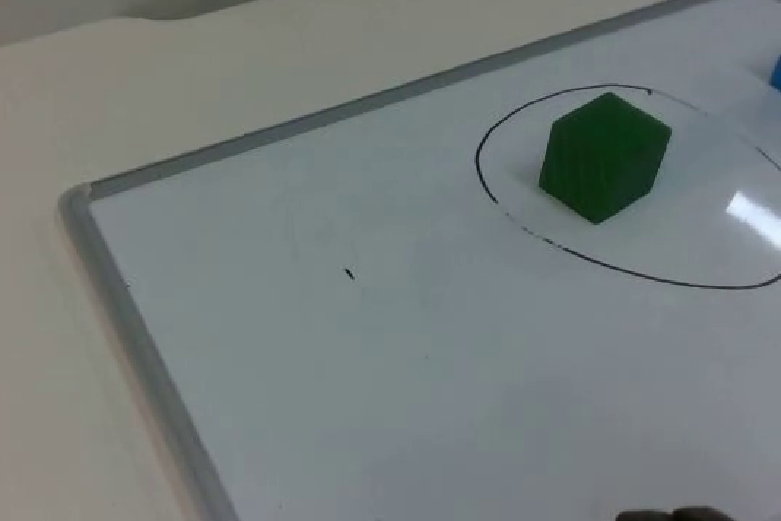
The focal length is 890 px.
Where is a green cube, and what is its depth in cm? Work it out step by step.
Pixel: (605, 155)
Opposite edges: (570, 207), (632, 105)
Apparent size = sqrt((632 - 570)^2 + (207 - 105)^2) = 119 px
True size: about 6.9 cm
Distance = focal length * true size / apparent size = 890 * 6.9 / 119 = 51.6 cm
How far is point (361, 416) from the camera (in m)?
0.461
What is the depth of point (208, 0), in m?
0.765
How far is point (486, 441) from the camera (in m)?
0.450
